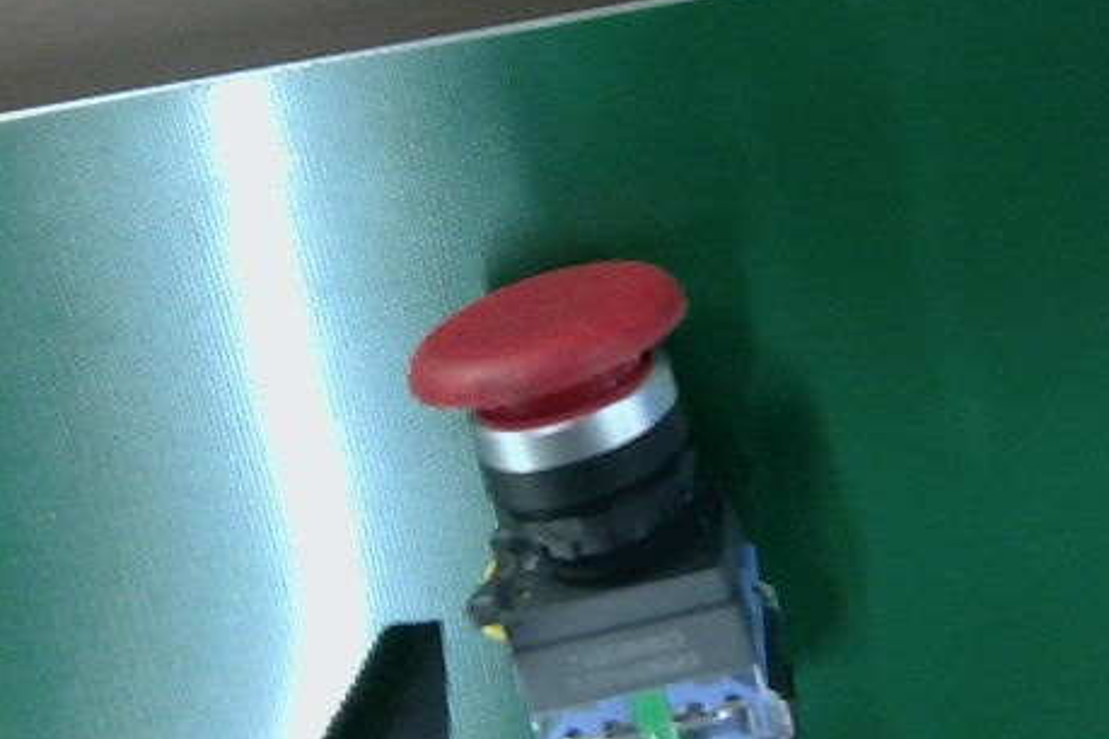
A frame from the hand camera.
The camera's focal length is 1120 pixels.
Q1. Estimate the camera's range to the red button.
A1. Roughly 14.5 centimetres

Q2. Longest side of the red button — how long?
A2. Roughly 3.8 centimetres

